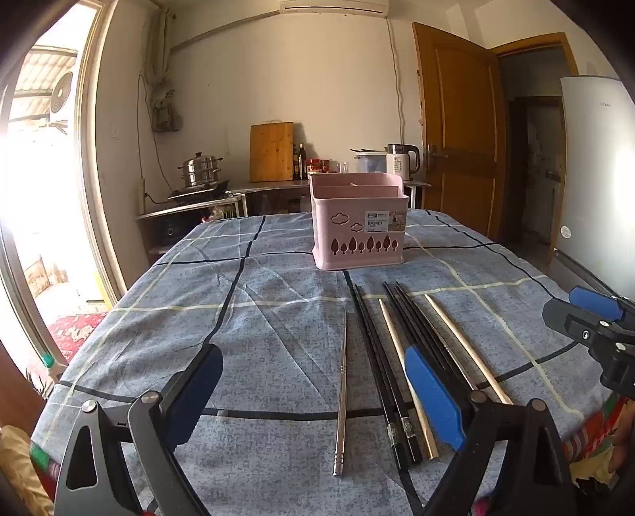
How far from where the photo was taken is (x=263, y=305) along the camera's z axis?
0.29 metres

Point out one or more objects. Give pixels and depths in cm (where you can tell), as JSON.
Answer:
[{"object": "steamer pot", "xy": [200, 170], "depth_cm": 130.2}, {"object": "fridge", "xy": [599, 178]}, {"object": "pink utensil basket", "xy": [359, 226], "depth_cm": 35.4}, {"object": "kettle", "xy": [401, 158], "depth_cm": 122.7}, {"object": "cutting board", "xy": [272, 151], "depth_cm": 152.9}]

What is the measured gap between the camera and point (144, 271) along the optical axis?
1.35 meters

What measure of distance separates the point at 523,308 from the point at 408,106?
1.87m

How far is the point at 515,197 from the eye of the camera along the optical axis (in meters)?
2.15

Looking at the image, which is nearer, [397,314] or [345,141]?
[397,314]

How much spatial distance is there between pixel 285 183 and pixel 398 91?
118.2cm

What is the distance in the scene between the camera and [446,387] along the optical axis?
71 millimetres

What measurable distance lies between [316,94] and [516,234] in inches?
116.07

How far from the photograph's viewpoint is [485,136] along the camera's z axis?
1212 millimetres

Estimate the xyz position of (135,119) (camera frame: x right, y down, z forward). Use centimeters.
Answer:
(-116.3, -103.2, 100.6)

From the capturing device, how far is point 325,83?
4.456 feet

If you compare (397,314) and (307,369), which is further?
(397,314)

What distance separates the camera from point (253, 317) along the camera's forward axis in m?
0.27

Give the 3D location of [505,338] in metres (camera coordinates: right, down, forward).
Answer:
(0.212, 0.067, 0.204)

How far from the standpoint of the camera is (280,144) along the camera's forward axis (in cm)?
151.1

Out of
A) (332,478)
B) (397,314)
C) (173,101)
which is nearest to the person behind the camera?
(332,478)

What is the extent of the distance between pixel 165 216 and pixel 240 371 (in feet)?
5.21
